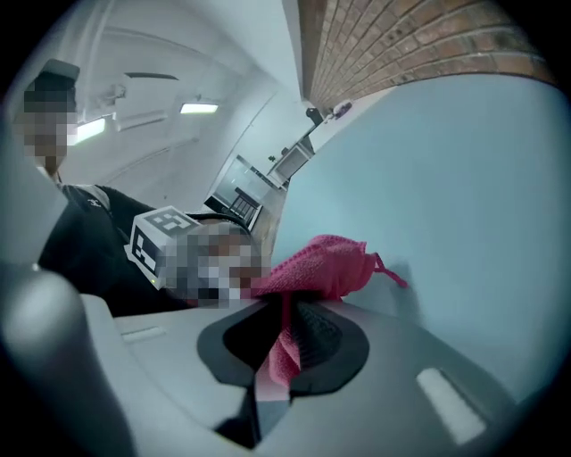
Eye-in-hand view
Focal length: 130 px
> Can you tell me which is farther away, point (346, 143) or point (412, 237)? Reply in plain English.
It would be point (346, 143).
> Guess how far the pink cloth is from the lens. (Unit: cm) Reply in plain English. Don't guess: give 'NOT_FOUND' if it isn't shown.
About 9.1 cm.
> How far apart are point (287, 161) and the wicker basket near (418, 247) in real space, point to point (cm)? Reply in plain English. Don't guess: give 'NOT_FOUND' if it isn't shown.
NOT_FOUND
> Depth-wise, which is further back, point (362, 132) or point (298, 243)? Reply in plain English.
It's point (362, 132).
